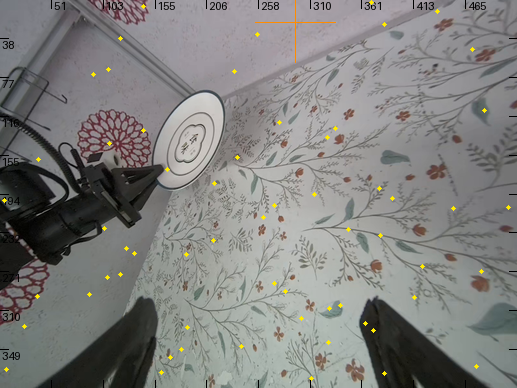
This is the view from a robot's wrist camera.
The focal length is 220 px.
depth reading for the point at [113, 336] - 74 millimeters
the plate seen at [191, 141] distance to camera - 398 millimeters
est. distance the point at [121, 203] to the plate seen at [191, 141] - 148 millimeters
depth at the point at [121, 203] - 346 millimeters
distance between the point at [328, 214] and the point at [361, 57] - 249 millimeters
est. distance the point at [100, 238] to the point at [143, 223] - 109 millimeters
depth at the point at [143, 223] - 663 millimeters
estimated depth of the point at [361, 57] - 344 millimeters
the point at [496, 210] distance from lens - 183 millimeters
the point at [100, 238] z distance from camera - 593 millimeters
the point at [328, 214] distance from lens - 287 millimeters
